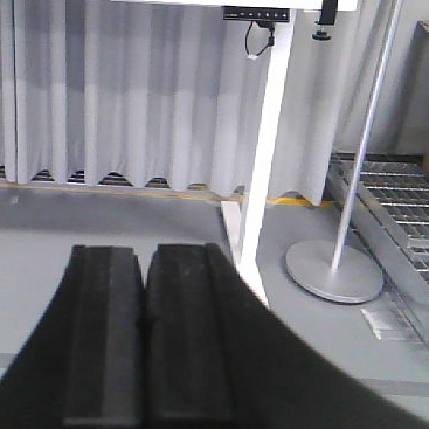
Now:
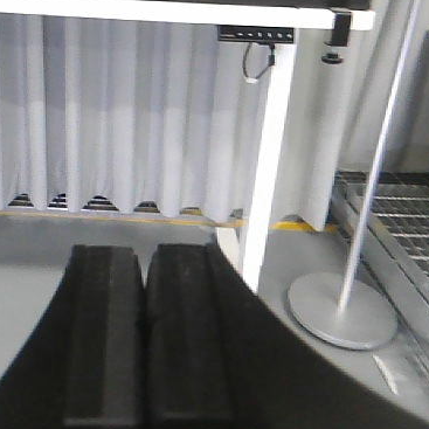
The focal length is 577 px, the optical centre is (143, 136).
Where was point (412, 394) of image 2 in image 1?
[394, 340]
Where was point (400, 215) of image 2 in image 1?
[389, 188]
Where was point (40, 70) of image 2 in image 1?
[62, 55]
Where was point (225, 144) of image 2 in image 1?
[230, 124]
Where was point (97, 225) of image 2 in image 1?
[112, 198]
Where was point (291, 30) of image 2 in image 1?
[286, 11]
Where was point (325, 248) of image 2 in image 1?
[321, 220]
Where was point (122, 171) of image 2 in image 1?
[135, 148]
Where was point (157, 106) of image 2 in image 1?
[168, 89]
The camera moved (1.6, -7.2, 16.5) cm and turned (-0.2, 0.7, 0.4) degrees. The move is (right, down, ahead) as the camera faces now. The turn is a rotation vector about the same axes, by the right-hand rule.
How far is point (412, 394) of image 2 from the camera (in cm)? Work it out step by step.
Match in image 1: (394, 340)
Lens distortion: small
Corrected for the turn = (394, 340) rotated by (0.2, -0.7, -0.4) degrees = (387, 335)
Disparity in y = 335 − 394 = -59 px
Pixels from centre = 335 − 136 = 199 px
Depth = (focal length × move down − pixels from centre × move ahead) ÷ disparity = (577 × (-7.2) − 199 × 16.5) ÷ (-59) = (-4154.4 − 3283.5) ÷ (-59) = -7437.9 ÷ (-59) = 126.1 cm
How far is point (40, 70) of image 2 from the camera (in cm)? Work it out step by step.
Match in image 1: (62, 55)
Lens distortion: small
Corrected for the turn = (62, 55) rotated by (0.2, -0.7, -0.4) degrees = (54, 53)
Disparity in y = 53 − 70 = -17 px
Pixels from centre = 53 − 136 = -83 px
Depth = (focal length × move down − pixels from centre × move ahead) ÷ disparity = (577 × (-7.2) − (-83) × 16.5) ÷ (-17) = (-4154.4 − (-1369.5)) ÷ (-17) = -2784.9 ÷ (-17) = 163.8 cm
